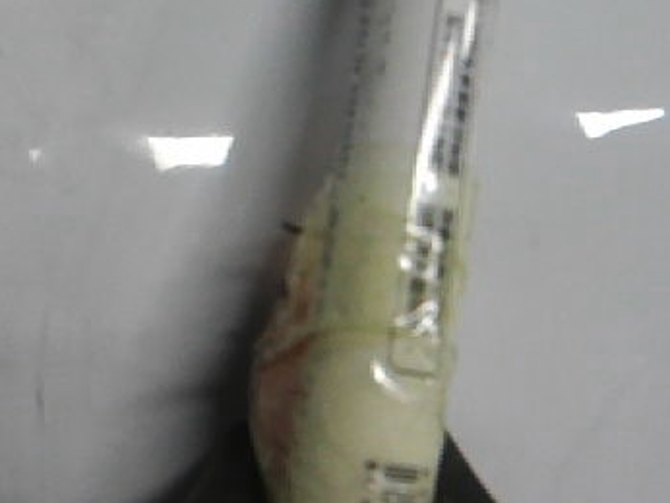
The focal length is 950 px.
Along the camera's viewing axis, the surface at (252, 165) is 106 millimetres out.
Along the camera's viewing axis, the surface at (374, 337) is 92 millimetres out.
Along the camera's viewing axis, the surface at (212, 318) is 106 millimetres out.
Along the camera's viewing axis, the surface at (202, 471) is 101 millimetres out.
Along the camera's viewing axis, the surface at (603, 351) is 119 millimetres out.
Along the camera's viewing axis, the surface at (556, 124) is 111 millimetres out.
